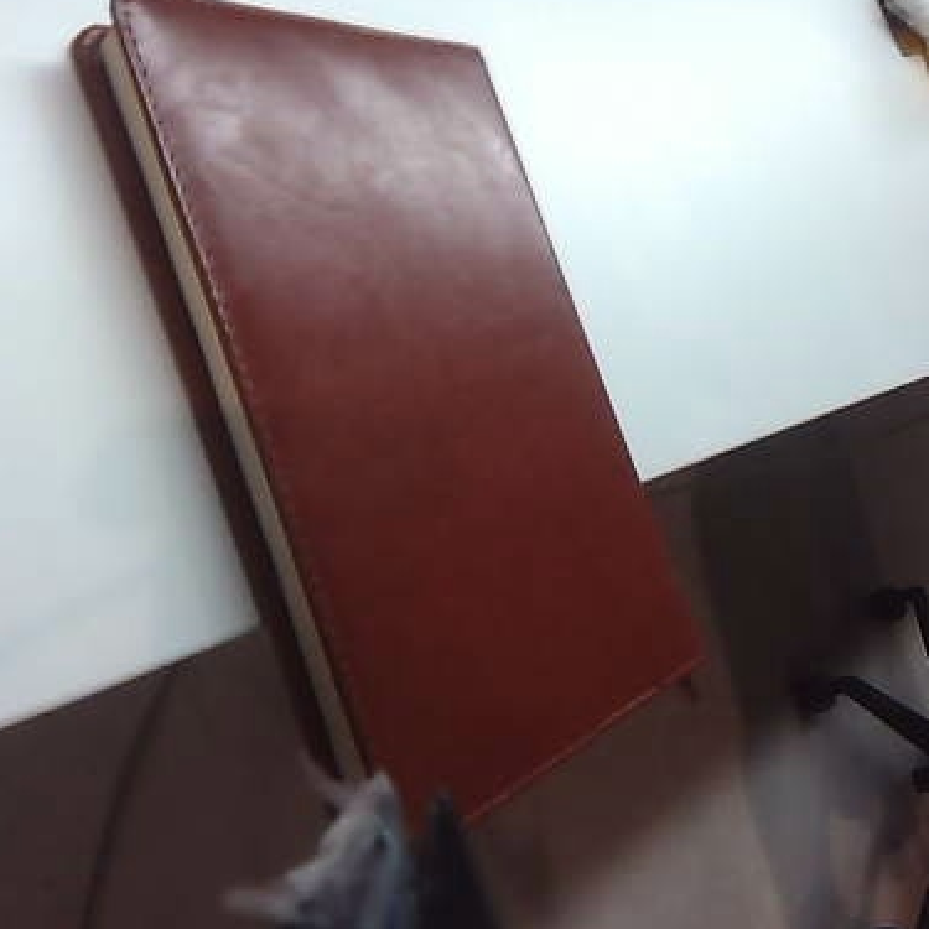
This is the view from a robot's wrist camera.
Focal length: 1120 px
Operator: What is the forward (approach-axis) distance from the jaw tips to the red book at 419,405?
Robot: Roughly 19.3 centimetres.
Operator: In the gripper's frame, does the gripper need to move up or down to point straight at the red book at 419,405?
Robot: Down.
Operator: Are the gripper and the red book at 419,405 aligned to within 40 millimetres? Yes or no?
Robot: no
